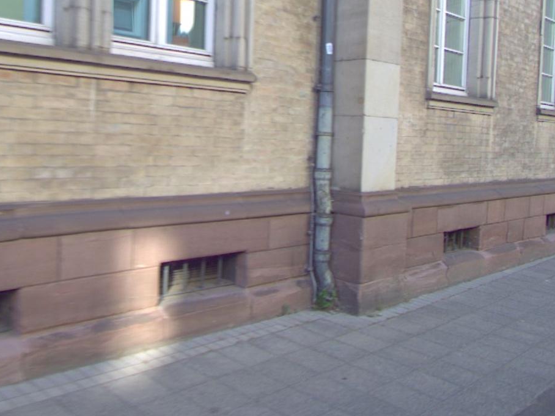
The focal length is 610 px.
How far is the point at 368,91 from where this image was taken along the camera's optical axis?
5051 mm

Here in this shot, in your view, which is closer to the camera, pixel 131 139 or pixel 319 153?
pixel 131 139

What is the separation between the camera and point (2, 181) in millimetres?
3058

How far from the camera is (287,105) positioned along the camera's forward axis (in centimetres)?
492

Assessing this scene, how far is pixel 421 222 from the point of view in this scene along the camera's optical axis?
5.89 m

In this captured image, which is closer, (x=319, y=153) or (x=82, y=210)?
(x=82, y=210)

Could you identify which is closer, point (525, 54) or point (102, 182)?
point (102, 182)

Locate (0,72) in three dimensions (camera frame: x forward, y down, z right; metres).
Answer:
(2.99, -0.69, -1.46)

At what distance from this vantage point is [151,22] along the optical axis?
406cm

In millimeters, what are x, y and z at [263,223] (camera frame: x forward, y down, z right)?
(4655, 111, -118)

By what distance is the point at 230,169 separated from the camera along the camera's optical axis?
14.7 feet

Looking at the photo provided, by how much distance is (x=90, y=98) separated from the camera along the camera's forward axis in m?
3.45

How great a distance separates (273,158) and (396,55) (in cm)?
144

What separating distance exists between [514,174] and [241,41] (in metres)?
4.50

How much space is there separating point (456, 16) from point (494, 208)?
208 centimetres

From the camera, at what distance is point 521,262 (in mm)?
7663

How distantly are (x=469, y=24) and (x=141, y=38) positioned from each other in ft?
14.4

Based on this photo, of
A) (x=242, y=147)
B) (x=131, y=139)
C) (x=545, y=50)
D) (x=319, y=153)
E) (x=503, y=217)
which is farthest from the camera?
(x=545, y=50)

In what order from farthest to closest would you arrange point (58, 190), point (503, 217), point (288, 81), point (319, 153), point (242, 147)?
point (503, 217), point (319, 153), point (288, 81), point (242, 147), point (58, 190)

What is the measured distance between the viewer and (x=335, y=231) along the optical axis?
516 cm

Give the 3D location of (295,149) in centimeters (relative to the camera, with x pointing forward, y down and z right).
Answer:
(503, -45, 13)

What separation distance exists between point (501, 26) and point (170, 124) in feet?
14.9

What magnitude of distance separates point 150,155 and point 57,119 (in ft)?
2.40
